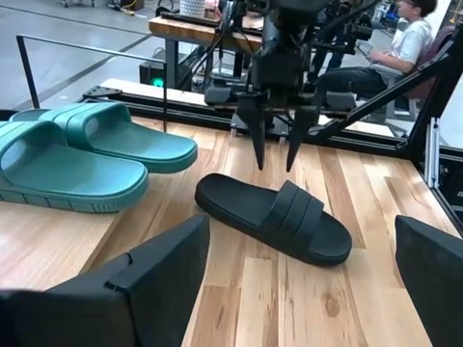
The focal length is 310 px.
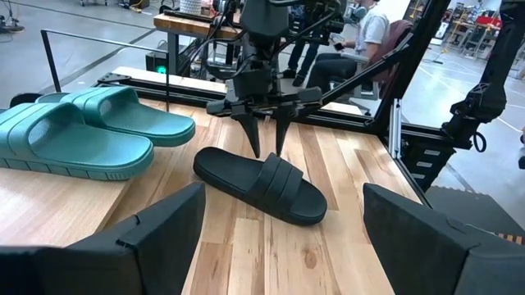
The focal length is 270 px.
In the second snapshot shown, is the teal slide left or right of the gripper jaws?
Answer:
left
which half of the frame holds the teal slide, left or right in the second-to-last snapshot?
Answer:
left
